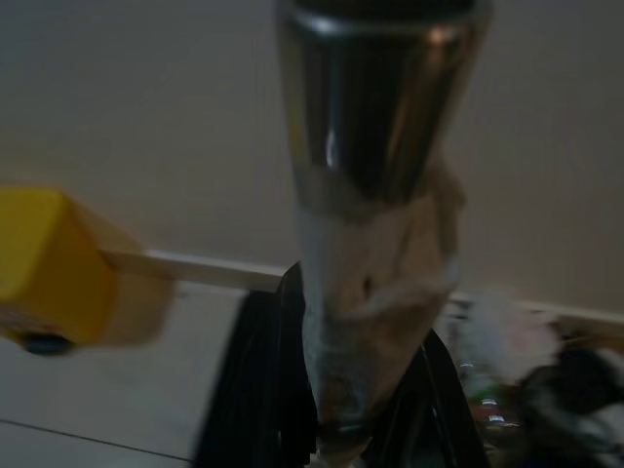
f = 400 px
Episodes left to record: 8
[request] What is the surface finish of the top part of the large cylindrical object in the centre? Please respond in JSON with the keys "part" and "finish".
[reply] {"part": "top of the central cylindrical object", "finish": "smooth and shiny"}
[request] the depth at the handle at (375, 196)?
[reply] 73 mm
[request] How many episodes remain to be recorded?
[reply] 8 episodes
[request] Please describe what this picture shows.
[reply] A dim, blurry close view shows a shiny metallic cylinder with a pale, wrinkled lower section in front of black gripper fingers, with a yellow object on the left, a plain wall behind and assorted clutter at the lower right.
[request] How much distance separates the camera from the spot at pixel (161, 392)?
[reply] 810 mm
[request] Measure the spot at pixel (169, 336) to the handle at (375, 196), straight line.
[reply] 897 mm
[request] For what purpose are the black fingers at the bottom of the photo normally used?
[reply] They are normally used for grasping and holding objects.
